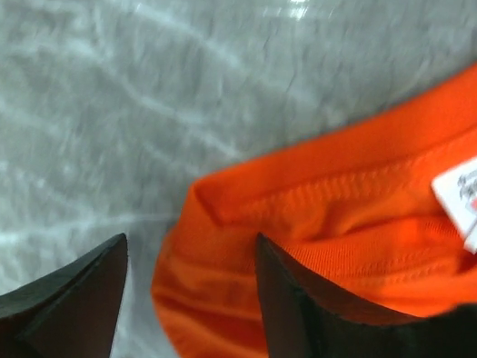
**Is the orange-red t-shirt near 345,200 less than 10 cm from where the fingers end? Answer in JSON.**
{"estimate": true}

